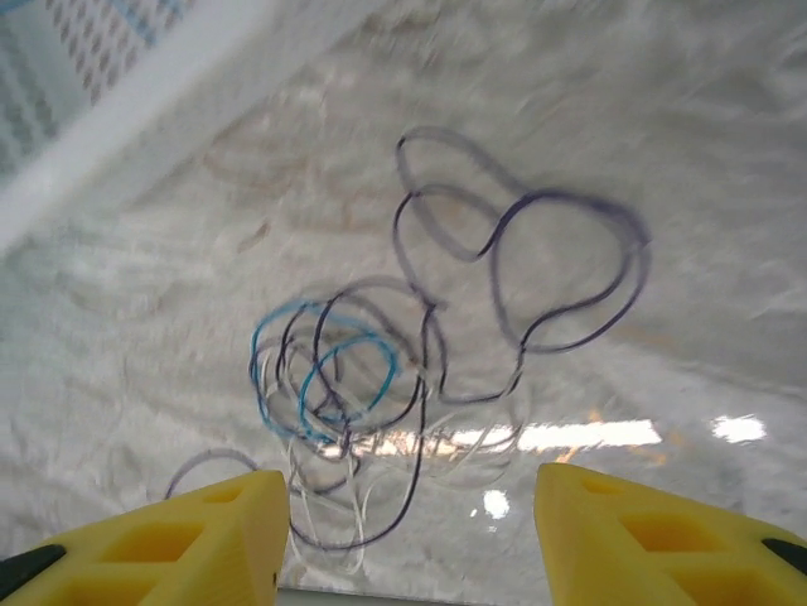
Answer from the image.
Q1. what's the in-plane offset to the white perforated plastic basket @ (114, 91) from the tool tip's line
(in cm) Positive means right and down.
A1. (-15.3, -6.3)

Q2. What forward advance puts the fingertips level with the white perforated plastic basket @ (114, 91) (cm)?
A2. 21.0

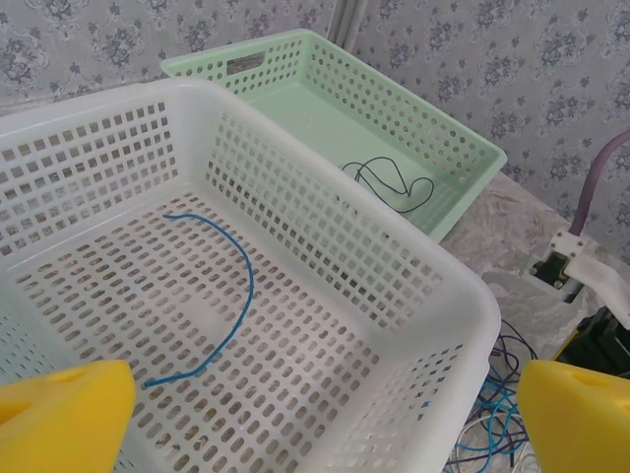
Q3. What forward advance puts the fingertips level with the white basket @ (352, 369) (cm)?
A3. 17.7

